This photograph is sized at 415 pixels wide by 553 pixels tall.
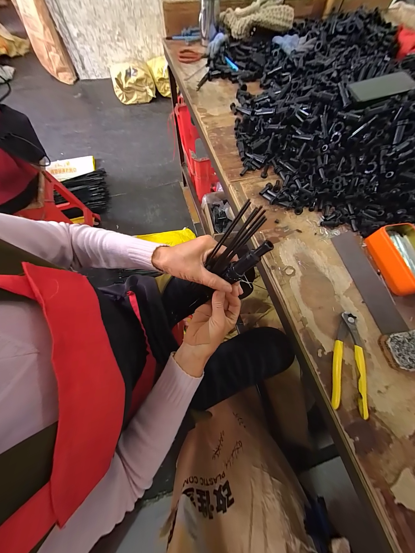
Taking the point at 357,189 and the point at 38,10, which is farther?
the point at 38,10

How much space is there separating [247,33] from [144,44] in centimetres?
186.6

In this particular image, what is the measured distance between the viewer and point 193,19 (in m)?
0.72

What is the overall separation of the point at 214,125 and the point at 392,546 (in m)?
0.93

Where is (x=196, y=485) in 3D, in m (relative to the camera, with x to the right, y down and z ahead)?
(-0.031, 0.579, 0.497)

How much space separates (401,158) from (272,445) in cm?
87.6

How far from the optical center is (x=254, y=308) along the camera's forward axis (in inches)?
41.92

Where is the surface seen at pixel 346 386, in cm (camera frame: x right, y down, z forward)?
(23.6, 18.7, 30.6)

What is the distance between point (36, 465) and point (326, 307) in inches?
17.31

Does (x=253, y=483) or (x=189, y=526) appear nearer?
(x=189, y=526)

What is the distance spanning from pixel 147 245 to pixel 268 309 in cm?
90.2

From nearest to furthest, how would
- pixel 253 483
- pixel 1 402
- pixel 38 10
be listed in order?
pixel 1 402 → pixel 253 483 → pixel 38 10

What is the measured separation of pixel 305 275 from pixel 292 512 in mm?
542

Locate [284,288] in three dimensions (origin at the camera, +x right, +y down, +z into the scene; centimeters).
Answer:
(16.0, 2.6, 37.4)

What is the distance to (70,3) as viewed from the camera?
58.01 inches

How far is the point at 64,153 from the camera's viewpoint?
58.21 inches

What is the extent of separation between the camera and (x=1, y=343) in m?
0.16

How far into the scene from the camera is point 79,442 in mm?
166

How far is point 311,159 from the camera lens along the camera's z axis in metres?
0.47

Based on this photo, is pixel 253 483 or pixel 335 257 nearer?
pixel 335 257

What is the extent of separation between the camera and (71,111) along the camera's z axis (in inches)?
66.75

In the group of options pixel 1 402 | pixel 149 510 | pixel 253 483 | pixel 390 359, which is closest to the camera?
pixel 1 402

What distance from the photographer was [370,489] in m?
0.26
